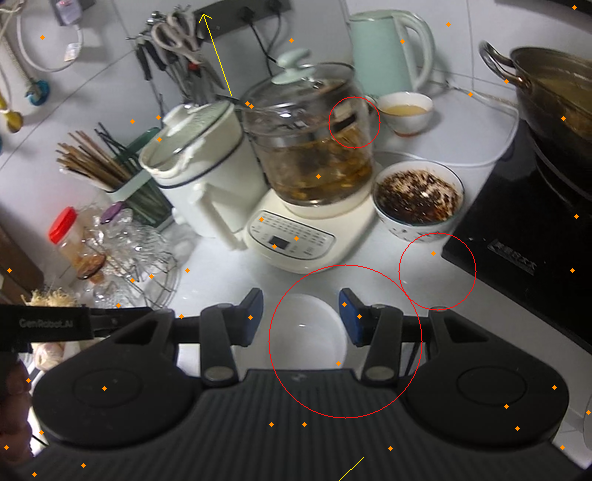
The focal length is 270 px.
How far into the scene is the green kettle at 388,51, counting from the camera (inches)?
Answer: 18.7 inches
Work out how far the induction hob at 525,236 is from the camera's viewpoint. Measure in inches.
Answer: 10.6 inches
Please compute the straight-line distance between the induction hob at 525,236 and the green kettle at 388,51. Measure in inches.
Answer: 17.7 inches
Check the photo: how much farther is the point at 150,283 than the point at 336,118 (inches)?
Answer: 4.9 inches
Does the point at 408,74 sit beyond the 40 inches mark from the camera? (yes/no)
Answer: No
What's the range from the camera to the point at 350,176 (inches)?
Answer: 12.9 inches
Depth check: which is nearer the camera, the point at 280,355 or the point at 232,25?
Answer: The point at 280,355
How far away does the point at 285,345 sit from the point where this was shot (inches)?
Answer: 12.0 inches
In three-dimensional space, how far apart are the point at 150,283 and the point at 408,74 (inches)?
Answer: 25.9 inches
